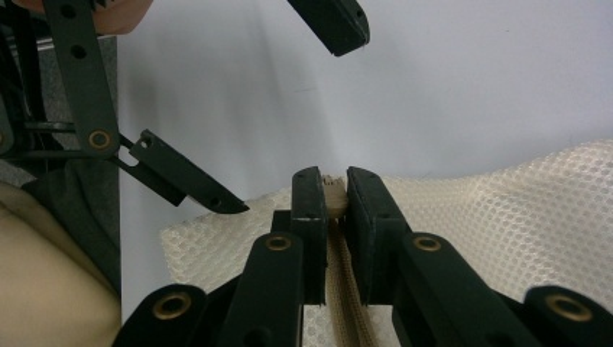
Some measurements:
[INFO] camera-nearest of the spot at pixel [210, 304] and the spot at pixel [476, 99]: spot at pixel [210, 304]
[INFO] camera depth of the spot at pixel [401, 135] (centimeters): 18.2
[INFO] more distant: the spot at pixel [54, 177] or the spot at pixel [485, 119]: spot at pixel [54, 177]
